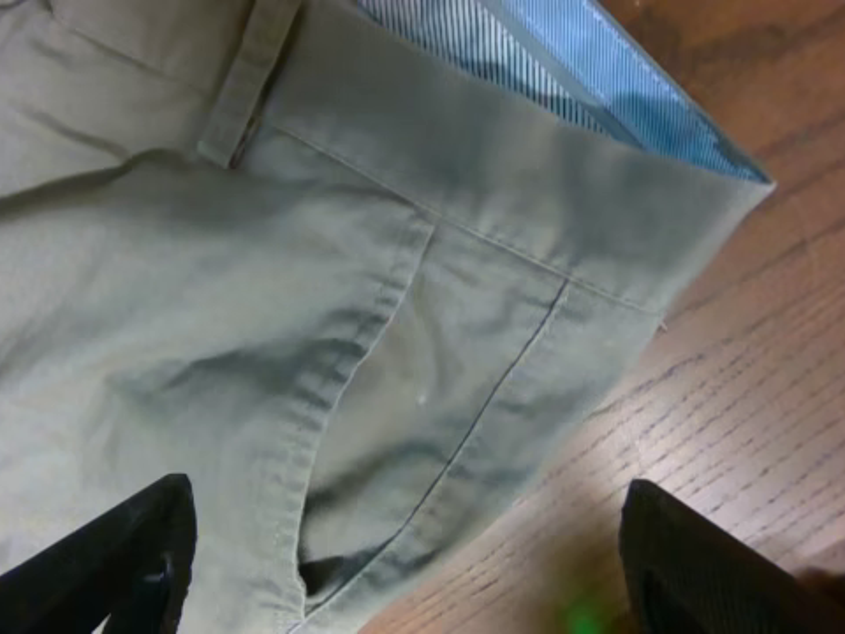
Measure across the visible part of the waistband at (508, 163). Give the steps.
Actual span: about 13.3 cm
Opposite edges: (278, 66), (714, 251)
Span in the image = sqrt((714 - 278)^2 + (251 - 66)^2) = 474 px
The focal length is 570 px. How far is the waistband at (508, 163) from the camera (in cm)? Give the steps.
Depth = focal length * actual span / span in the image = 570 * 13.3 / 474 = 16.0 cm
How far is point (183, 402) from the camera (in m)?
0.19
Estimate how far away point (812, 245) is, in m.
0.16
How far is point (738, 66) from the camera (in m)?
0.15
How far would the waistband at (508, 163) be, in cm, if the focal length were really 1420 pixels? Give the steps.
Depth = focal length * actual span / span in the image = 1420 * 13.3 / 474 = 39.8 cm
